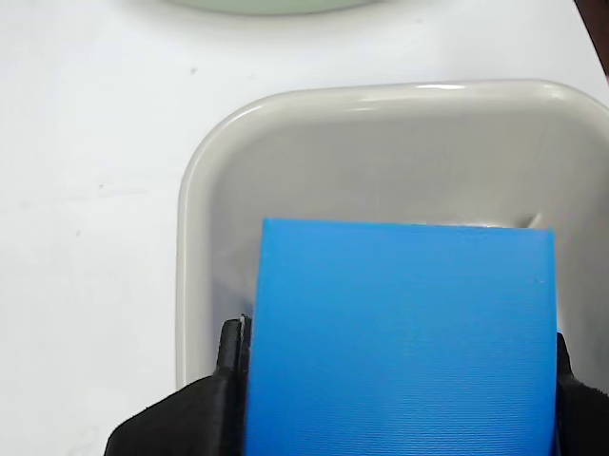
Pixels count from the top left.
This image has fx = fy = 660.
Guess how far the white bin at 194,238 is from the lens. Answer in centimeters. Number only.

23.6

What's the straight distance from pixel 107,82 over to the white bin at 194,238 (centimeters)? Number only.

23.5

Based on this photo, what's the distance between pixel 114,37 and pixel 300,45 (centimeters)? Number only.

13.8

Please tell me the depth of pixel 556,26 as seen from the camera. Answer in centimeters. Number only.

41.3

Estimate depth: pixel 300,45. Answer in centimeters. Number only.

41.8

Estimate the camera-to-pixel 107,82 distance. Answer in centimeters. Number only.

41.9

